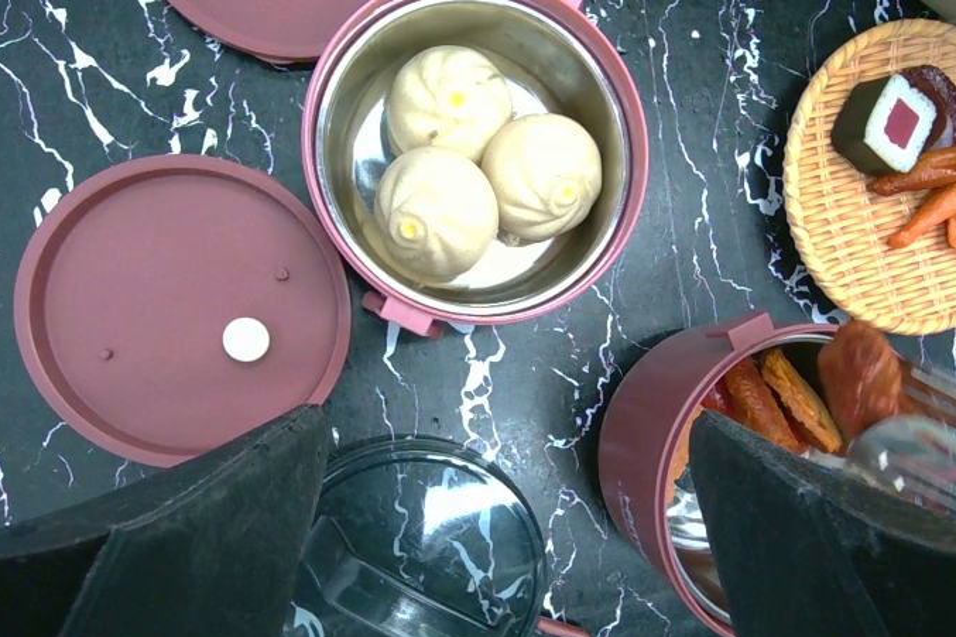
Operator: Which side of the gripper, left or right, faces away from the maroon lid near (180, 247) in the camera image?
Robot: right
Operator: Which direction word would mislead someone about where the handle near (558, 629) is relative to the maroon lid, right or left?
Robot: left
